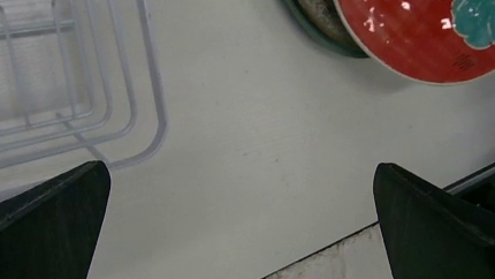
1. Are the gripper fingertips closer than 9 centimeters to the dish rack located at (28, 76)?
no
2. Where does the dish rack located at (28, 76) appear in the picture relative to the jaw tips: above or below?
above
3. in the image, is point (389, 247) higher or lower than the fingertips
lower
